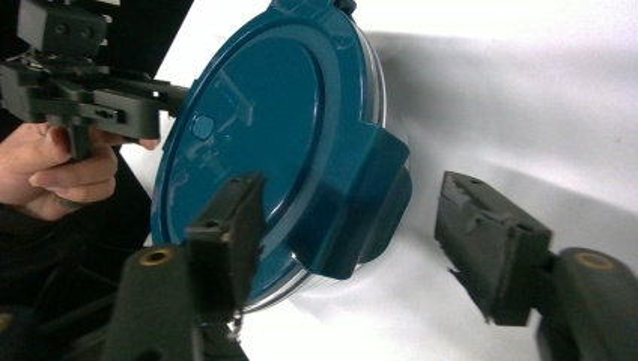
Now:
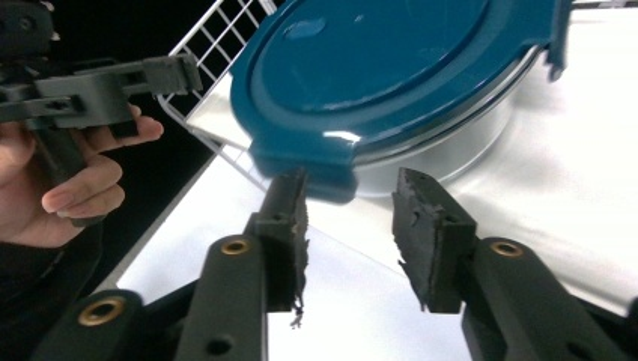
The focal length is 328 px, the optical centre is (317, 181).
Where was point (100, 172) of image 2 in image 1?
moved
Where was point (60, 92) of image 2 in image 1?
moved
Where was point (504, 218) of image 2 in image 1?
out of view
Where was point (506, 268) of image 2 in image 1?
on the gripper
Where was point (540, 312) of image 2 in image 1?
on the gripper
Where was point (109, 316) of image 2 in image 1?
on the gripper
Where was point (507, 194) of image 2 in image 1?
out of view
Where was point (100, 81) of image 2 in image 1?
moved
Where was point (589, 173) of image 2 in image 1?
out of view
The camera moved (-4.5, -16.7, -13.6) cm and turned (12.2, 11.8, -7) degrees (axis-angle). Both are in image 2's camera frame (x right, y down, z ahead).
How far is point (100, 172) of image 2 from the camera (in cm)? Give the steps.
In image 1: it moved, so can't triangulate
Depth ~ 24.0 cm
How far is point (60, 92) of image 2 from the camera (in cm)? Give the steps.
In image 1: it moved, so can't triangulate
Depth ~ 16.3 cm
